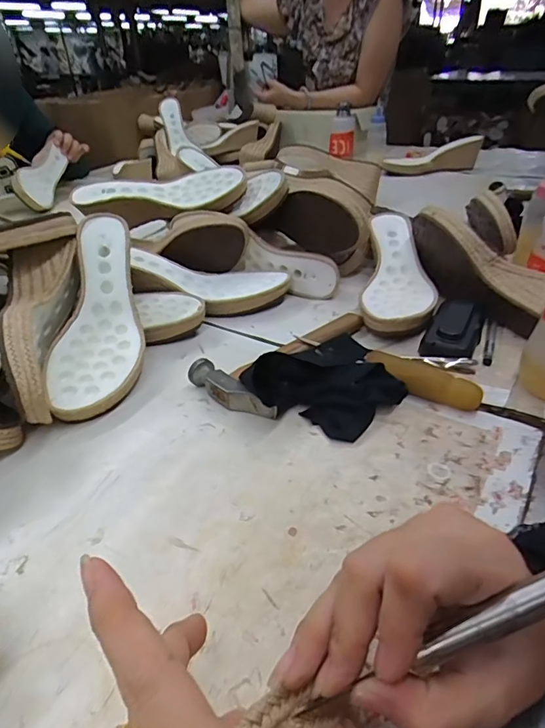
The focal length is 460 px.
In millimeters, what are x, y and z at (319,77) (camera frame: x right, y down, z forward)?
(136, -817, 1328)

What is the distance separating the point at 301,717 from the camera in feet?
0.59

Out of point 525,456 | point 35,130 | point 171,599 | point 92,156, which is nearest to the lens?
point 171,599

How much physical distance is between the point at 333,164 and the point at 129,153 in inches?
33.98

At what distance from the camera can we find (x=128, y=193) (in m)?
0.63

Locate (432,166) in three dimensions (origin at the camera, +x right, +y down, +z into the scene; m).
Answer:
(0.383, -0.473, 1.116)

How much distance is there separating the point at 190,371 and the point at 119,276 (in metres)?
0.14

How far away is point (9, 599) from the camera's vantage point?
0.899ft

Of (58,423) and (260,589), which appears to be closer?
(260,589)

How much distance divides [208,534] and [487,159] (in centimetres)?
127.5

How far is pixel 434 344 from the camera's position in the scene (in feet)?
1.53

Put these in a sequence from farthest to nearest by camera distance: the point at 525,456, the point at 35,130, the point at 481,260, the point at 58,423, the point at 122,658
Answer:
the point at 35,130 → the point at 481,260 → the point at 58,423 → the point at 525,456 → the point at 122,658

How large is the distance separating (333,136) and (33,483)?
3.882 feet

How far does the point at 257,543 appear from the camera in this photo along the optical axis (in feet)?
0.98

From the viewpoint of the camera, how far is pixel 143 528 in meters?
0.31

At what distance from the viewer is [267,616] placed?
260 millimetres

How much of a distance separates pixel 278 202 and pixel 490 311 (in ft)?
0.95

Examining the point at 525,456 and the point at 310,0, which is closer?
the point at 525,456

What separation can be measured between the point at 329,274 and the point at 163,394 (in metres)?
0.26

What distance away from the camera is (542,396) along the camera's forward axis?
1.341 ft

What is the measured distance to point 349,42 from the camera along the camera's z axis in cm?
123.4

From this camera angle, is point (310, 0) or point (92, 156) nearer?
point (310, 0)

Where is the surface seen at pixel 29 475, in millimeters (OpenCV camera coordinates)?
(-187, 85, 357)
